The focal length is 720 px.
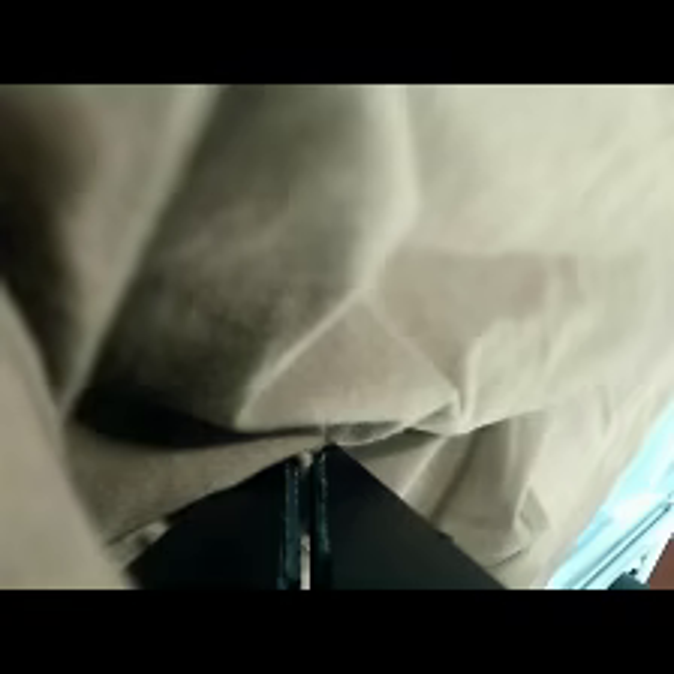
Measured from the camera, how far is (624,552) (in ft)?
2.019
